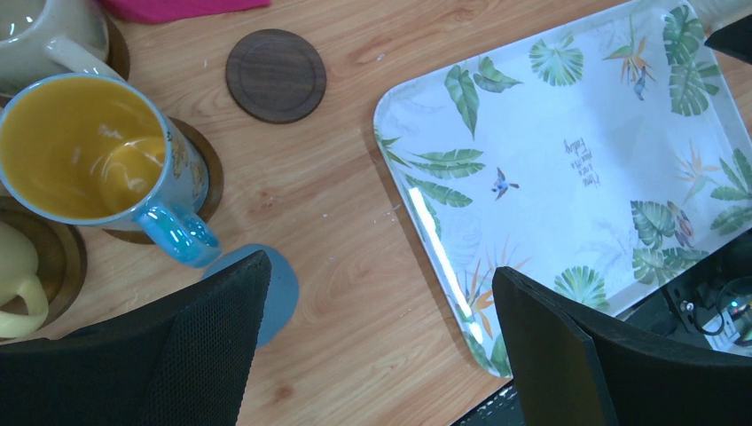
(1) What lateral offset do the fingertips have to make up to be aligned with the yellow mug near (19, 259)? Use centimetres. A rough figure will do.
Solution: left 25
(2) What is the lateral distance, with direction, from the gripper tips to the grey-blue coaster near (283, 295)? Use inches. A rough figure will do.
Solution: left 4
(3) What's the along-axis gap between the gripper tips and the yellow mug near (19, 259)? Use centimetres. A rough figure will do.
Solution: 6
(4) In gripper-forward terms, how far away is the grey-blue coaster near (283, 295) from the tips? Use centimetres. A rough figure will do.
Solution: 8
